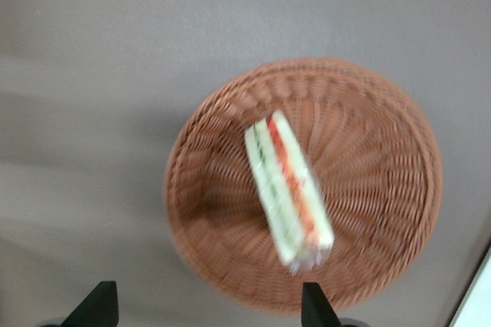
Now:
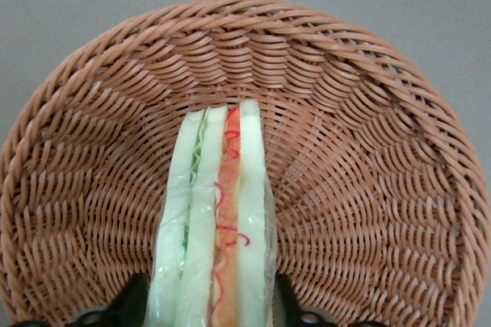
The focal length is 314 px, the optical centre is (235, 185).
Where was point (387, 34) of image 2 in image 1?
[339, 38]
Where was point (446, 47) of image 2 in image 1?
[376, 31]
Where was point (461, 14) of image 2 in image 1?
[378, 10]
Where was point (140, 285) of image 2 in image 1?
on the gripper
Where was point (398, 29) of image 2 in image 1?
[344, 33]
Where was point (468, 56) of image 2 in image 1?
[392, 31]
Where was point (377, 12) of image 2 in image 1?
[328, 29]
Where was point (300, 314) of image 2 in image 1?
on the gripper
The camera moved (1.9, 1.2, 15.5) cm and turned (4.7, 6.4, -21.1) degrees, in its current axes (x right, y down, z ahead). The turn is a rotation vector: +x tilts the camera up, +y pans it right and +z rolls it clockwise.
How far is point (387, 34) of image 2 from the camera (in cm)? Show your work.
In image 1: (339, 38)
Lens distortion: small
Without the rotation = (339, 38) rotated by (-4.7, -6.4, 21.1) degrees = (338, 110)
Shift in y = 110 - 34 = 76 px
Pixels from centre = 110 - 185 = -75 px
Depth = (focal length * move down - pixels from centre * move ahead) / shift = (314 * 1.2 - (-75) * 15.5) / 76 = (376.8 - (-1162.5)) / 76 = 1539.3 / 76 = 20.3 cm
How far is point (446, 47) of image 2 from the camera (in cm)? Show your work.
In image 1: (376, 31)
Lens distortion: small
Without the rotation = (376, 31) rotated by (-4.7, -6.4, 21.1) degrees = (370, 117)
Shift in x = 370 - 446 = -76 px
Pixels from centre = 370 - 235 = 135 px
Depth = (focal length * move right - pixels from centre * move ahead) / shift = (314 * 1.9 - 135 * 15.5) / (-76) = (596.6 - 2092.5) / (-76) = -1495.9 / (-76) = 19.7 cm
